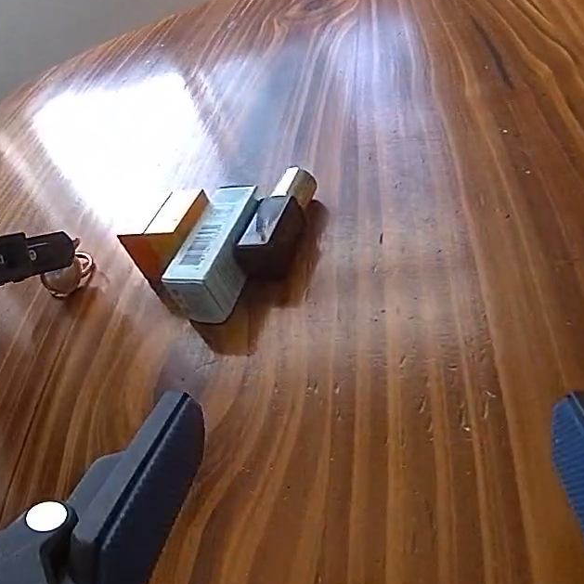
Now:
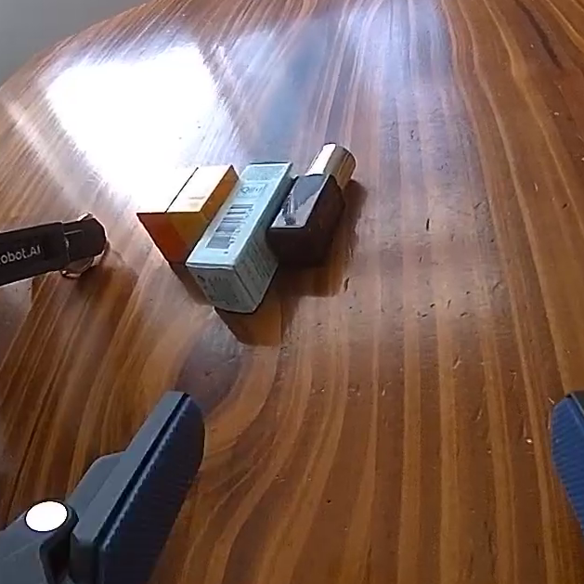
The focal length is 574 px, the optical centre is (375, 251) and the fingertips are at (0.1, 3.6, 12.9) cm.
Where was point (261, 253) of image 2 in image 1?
[229, 268]
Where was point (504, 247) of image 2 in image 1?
[450, 256]
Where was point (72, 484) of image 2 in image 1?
[65, 484]
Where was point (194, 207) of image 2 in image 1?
[169, 228]
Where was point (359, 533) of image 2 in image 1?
[315, 514]
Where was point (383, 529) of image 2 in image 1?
[337, 510]
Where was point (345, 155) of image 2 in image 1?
[307, 177]
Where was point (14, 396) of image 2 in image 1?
[7, 407]
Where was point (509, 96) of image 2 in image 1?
[461, 116]
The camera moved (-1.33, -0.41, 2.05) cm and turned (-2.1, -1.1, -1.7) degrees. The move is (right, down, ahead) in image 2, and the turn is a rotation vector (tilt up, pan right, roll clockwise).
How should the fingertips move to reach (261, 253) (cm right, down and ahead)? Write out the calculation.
In image 1: (229, 268)
Lens distortion: too large to triangulate
Depth by eye ≈ 22.3 cm
Right of the camera = (x - centre x) * depth / focal length = (261 - 375) * 22.3 / 574 = -4.4 cm
Down from the camera = (y - centre y) * depth / focal length = (253 - 251) * 22.3 / 574 = 0.1 cm
From the fingertips = (right, down, depth) - fingertips = (-4.4, 0.1, 22.3) - (0.1, 3.6, 12.9) = (-4.5, -3.5, 9.4) cm
If I closed now, would that point be between the fingertips? no
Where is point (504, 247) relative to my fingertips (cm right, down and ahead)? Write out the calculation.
In image 1: (450, 256)
Lens distortion: small
With the camera's turn undone = (450, 256) rotated by (2.1, 1.1, 1.7) degrees = (461, 237)
Parallax in x = 461 - 504 = -43 px
Pixels from centre = 461 - 375 = 86 px
Depth = (focal length * move right - pixels from centre * move ahead) / parallax = (574 * (-1.33) - 86 * 2.05) / (-43) = (-763.42 - 176.3) / (-43) = -939.72 / (-43) = 21.9 cm
Right of the camera = (x - centre x) * depth / focal length = (504 - 375) * 21.9 / 574 = 4.9 cm
Down from the camera = (y - centre y) * depth / focal length = (247 - 251) * 21.9 / 574 = -0.2 cm
From the fingertips = (right, down, depth) - fingertips = (4.9, -0.2, 21.9) - (0.1, 3.6, 12.9) = (4.8, -3.8, 9.0) cm
If I closed now, would that point be between the fingertips? no
